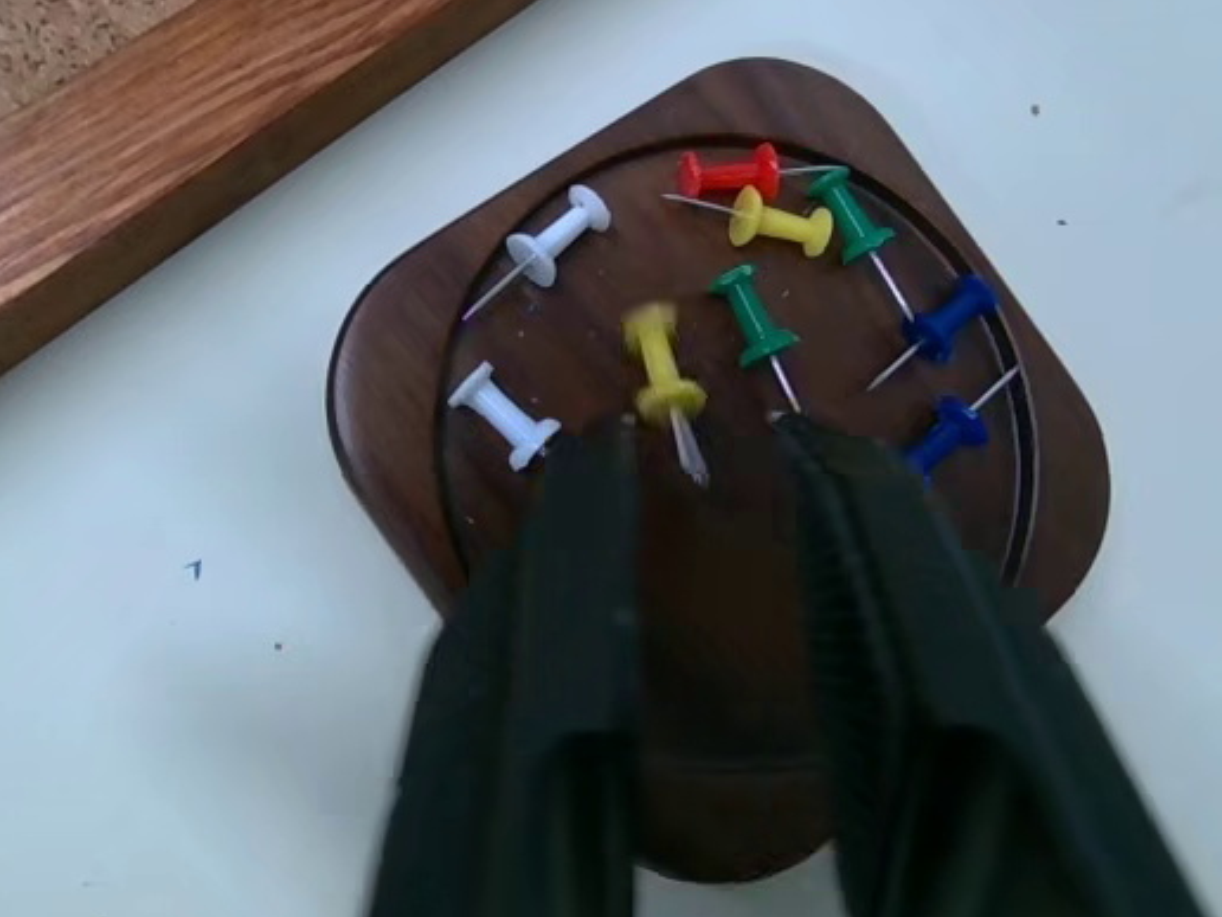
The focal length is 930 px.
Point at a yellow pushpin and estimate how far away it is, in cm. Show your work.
Location: (671, 396)
Endpoints: (639, 309), (699, 484)
Size in the image = sqrt((699 - 639)^2 + (484 - 309)^2) = 185 px
Actual size: about 2.5 cm
Distance from the camera = focal length * actual size / size in the image = 930 * 2.5 / 185 = 12.6 cm
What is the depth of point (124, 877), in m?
0.11
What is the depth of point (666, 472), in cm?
12.5
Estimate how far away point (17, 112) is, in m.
0.12
